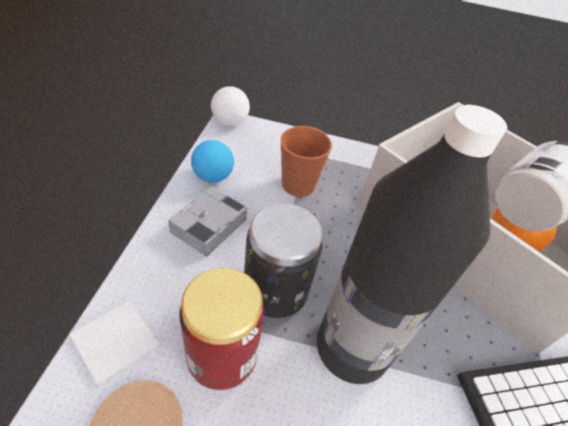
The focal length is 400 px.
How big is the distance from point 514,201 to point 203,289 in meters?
0.391

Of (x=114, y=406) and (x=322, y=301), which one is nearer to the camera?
(x=114, y=406)

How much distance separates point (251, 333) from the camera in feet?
1.144

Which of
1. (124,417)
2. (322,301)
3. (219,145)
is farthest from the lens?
(219,145)

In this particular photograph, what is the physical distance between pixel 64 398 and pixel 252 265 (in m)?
0.224

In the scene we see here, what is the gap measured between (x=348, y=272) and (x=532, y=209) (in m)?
0.285

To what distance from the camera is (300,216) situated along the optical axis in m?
0.425

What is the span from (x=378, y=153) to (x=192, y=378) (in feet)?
1.181

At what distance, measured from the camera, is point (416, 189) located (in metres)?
0.258

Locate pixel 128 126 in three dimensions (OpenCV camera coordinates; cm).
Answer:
(-84.7, -47.1, 216.9)

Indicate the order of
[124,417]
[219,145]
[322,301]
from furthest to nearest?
[219,145], [322,301], [124,417]

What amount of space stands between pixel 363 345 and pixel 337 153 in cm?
40.8

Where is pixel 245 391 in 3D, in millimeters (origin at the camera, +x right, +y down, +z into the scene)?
(-40, 187, 415)

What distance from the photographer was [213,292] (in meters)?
0.353

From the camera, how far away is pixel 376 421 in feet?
1.343

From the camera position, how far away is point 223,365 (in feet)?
1.182

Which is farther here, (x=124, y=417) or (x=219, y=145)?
(x=219, y=145)

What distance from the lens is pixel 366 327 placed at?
0.346 metres

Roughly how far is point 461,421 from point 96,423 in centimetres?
36.8

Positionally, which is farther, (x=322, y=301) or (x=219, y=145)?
(x=219, y=145)

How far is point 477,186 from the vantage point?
24.7cm

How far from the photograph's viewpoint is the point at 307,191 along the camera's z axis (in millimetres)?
608

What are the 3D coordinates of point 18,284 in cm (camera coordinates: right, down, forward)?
(-98.0, 26.4, 147.3)
